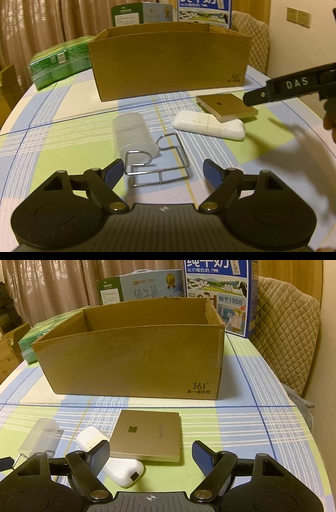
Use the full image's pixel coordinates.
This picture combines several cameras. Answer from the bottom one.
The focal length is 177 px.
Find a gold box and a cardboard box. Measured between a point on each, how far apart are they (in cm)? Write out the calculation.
Gold box: at (149, 433), depth ≈ 22.5 cm
Cardboard box: at (132, 360), depth ≈ 25.5 cm
Gap across the image ≈ 10.4 cm
Depth gap = 25.5 − 22.5 = 3.0 cm
Distance = √(gap across the image² + depth gap²) = √(10.4² + 3.0²) = 10.8 cm
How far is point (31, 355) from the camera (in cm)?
48.3
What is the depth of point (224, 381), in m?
0.314
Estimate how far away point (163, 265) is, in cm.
104.1
